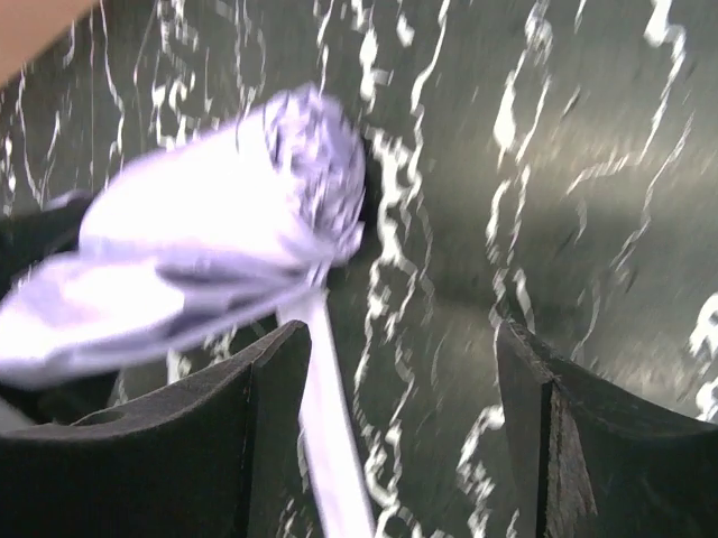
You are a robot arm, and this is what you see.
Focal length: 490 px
**Question:** How far is the pale lavender umbrella near (221, 224) from the end effector fingertips?
**Answer:** 9.2 cm

